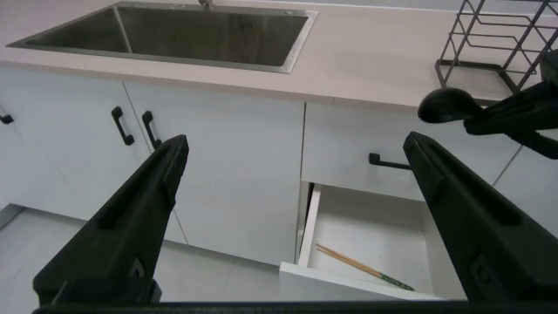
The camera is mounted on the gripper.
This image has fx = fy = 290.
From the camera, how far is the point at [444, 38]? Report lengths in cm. Somewhere near 70.3 cm.
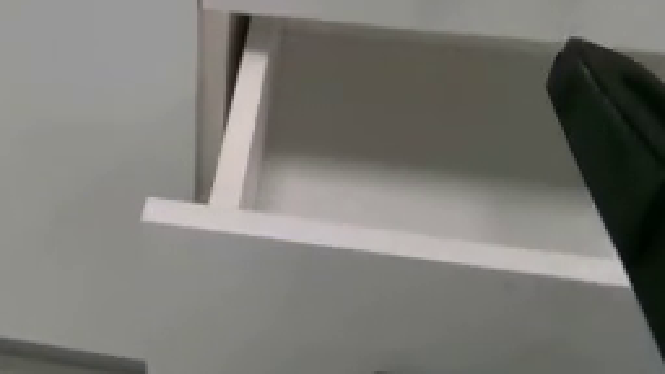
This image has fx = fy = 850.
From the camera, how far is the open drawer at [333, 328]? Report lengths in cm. Somewhere near 49.0 cm.
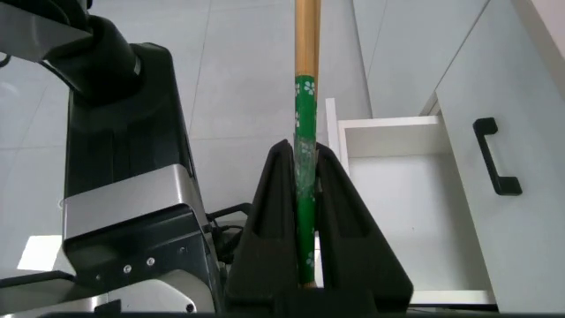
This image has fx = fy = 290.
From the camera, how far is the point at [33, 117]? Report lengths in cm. Somewhere near 143.4 cm.
